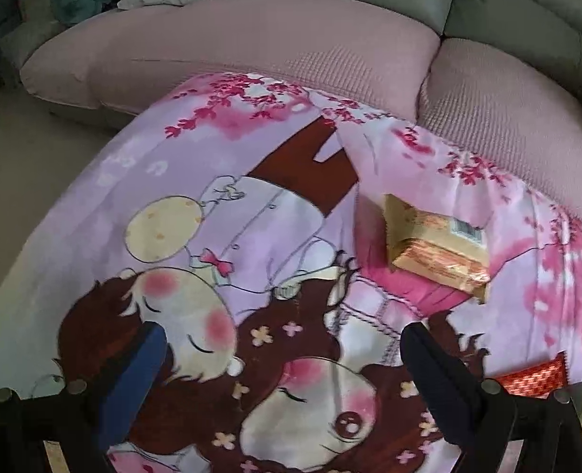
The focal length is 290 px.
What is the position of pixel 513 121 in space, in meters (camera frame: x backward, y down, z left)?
(-0.318, -0.172, -0.332)

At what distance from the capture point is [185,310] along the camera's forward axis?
18.6 cm

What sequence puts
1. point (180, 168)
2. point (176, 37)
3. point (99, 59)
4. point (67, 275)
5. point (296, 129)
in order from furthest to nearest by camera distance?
point (99, 59), point (176, 37), point (296, 129), point (180, 168), point (67, 275)

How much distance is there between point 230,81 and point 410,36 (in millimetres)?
461

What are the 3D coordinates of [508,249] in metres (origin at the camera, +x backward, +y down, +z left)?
(-0.215, 0.010, -0.200)

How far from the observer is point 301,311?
0.190 m

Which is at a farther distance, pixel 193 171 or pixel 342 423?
pixel 193 171

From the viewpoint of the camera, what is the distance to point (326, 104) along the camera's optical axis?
1.002 feet

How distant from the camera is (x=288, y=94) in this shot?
0.314 meters

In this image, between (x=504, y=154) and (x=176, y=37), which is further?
(x=176, y=37)

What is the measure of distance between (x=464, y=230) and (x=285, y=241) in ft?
0.435

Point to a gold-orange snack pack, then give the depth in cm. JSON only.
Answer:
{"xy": [437, 246], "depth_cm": 17.9}

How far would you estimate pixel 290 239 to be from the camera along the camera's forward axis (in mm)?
211

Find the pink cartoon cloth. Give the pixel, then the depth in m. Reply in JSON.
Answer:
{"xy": [186, 181], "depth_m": 0.238}

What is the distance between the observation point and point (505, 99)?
34.9 centimetres

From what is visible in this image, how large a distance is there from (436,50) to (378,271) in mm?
651

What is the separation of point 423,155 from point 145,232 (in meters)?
0.270

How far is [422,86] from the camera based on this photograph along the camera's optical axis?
409mm

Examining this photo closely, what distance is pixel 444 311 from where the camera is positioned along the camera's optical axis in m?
0.190
